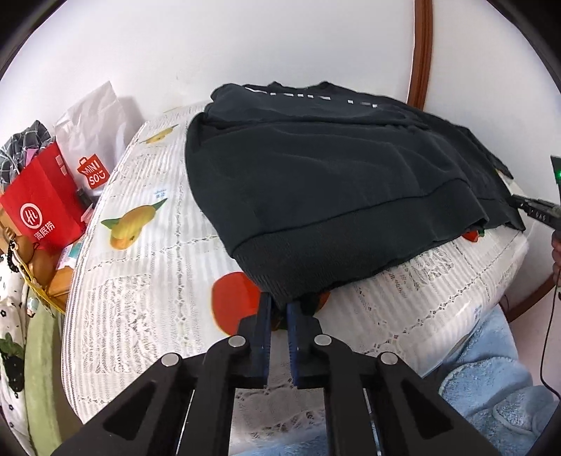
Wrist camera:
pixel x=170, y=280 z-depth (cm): 14.8
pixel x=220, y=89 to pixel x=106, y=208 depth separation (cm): 21.7
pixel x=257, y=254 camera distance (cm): 14.4
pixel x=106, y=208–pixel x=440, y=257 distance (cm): 38.1
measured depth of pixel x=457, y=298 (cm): 12.6
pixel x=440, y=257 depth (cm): 15.3
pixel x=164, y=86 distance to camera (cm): 44.6
